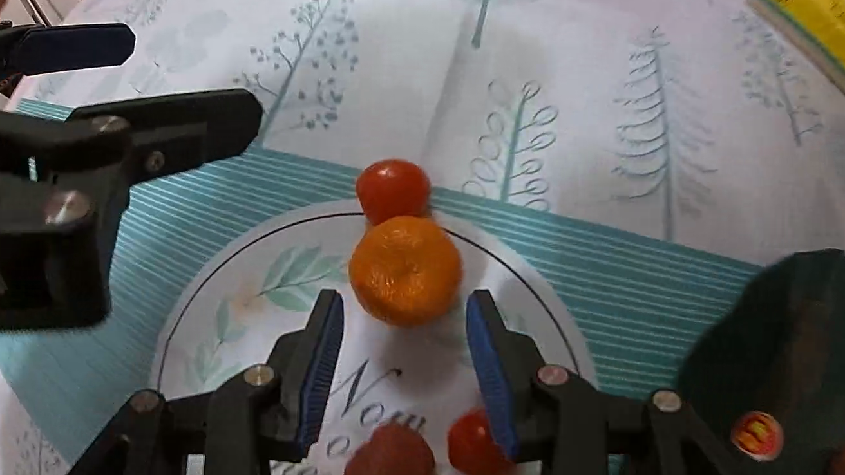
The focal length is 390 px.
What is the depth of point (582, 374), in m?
0.132
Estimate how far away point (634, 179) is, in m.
0.162
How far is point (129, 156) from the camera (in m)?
0.061
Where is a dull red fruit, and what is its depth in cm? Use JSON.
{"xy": [390, 466], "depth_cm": 10.6}
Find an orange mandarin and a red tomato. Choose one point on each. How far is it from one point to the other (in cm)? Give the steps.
Orange mandarin: at (404, 270), depth ≈ 12.7 cm
Red tomato: at (393, 190), depth ≈ 15.1 cm
Difference in the image plane ≈ 2.7 cm
Depth difference = 15.1 - 12.7 = 2.4 cm
Straight-line distance = √(difference in the image plane² + depth difference²) = √(2.7² + 2.4²) = 3.6 cm
